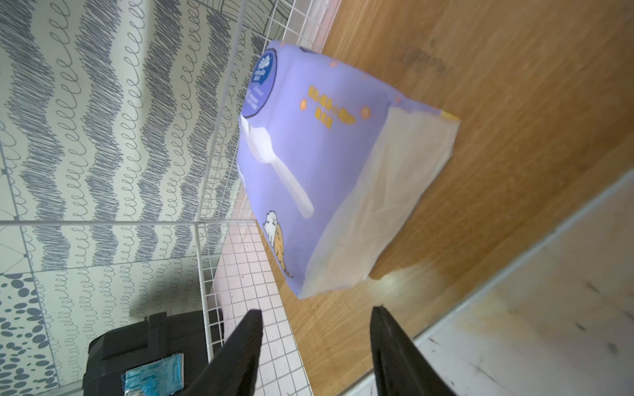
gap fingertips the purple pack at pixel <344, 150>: 6.8 centimeters
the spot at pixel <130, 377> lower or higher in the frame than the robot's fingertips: lower
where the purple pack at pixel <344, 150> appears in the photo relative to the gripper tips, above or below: above
